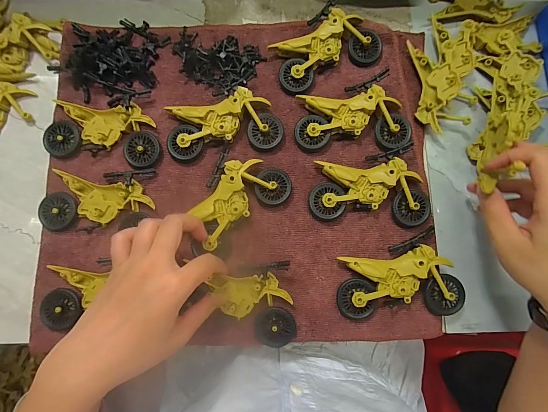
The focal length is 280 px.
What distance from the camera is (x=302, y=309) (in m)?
0.27

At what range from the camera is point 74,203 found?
28.4cm

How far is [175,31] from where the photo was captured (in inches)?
12.59

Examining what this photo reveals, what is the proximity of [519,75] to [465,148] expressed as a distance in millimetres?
94

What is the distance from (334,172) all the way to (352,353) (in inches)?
8.39

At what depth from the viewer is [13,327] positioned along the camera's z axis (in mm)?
276

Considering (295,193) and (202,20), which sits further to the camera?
(202,20)

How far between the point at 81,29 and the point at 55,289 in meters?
0.27

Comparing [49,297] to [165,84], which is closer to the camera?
[49,297]

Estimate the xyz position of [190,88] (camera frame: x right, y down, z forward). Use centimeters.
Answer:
(-9.0, -12.7, 31.0)

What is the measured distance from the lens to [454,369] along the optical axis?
52.6cm

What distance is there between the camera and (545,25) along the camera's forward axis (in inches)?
12.22

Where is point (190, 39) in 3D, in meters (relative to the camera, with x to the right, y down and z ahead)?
(-0.090, -0.179, 0.310)

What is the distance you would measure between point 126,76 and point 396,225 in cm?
32.4

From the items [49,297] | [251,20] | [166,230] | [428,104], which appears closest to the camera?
[166,230]

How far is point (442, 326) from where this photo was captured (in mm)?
275

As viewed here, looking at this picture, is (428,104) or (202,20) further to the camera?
(202,20)

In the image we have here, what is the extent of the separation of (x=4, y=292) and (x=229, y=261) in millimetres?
225

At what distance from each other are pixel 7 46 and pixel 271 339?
15.94 inches

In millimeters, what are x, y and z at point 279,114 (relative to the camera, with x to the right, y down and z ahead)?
(7, -98, 304)

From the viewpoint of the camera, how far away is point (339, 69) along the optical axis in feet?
1.03

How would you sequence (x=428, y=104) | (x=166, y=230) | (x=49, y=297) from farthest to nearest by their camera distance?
(x=428, y=104) > (x=49, y=297) > (x=166, y=230)

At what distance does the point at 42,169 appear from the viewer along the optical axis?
0.979 ft
